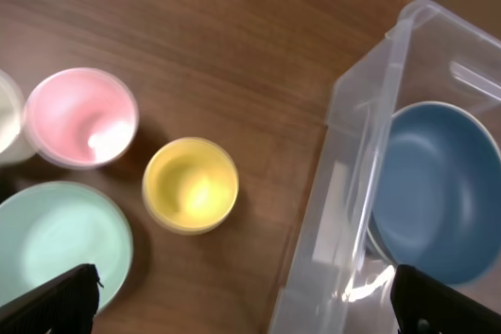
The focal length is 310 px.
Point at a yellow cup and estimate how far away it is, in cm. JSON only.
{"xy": [191, 175], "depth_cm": 33.3}
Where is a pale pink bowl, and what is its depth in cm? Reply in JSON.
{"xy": [81, 107], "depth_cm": 29.0}
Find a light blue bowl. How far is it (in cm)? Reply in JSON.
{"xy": [440, 207], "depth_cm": 39.0}
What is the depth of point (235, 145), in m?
0.35
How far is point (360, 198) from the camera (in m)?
0.24
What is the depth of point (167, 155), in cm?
27.3
